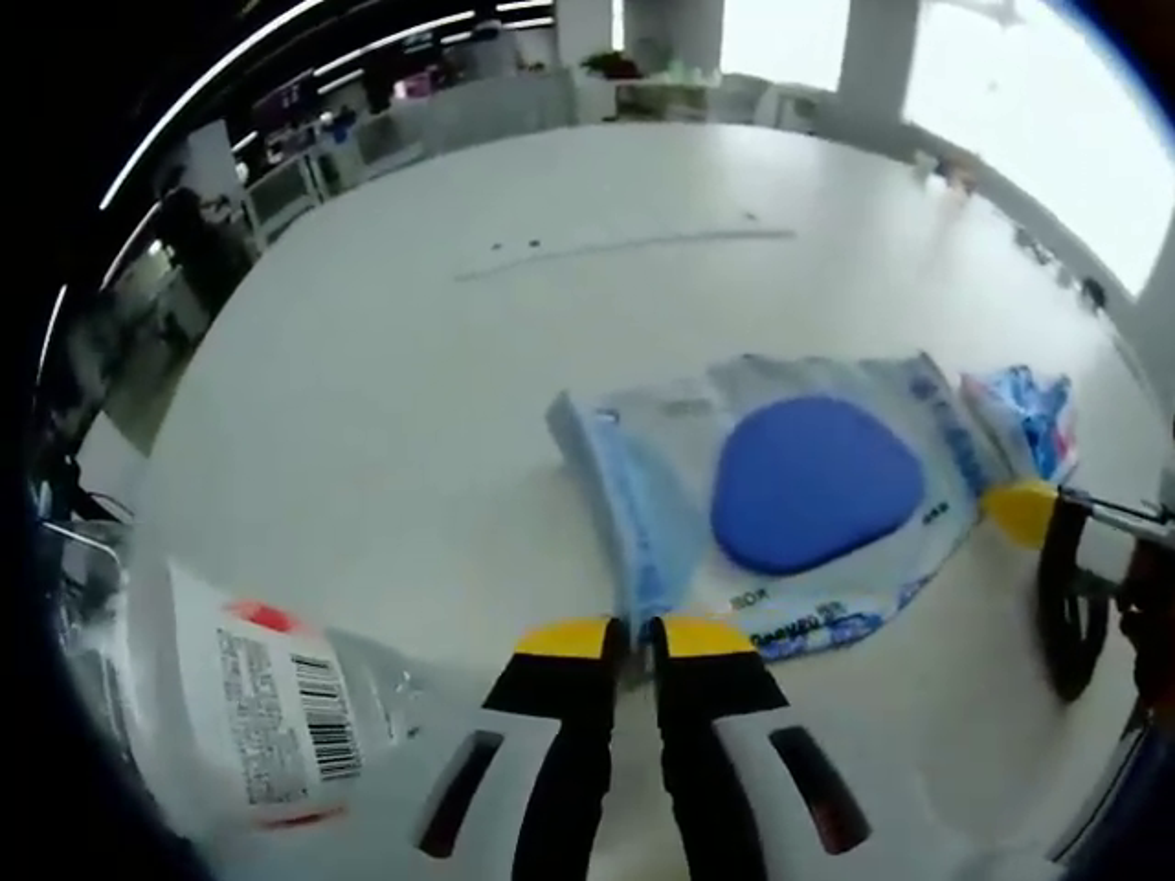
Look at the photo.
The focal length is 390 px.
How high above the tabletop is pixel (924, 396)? 15 mm.
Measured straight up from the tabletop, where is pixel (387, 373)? 0 mm.
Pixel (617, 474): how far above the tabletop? 18 mm.
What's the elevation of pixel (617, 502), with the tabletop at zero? 17 mm.
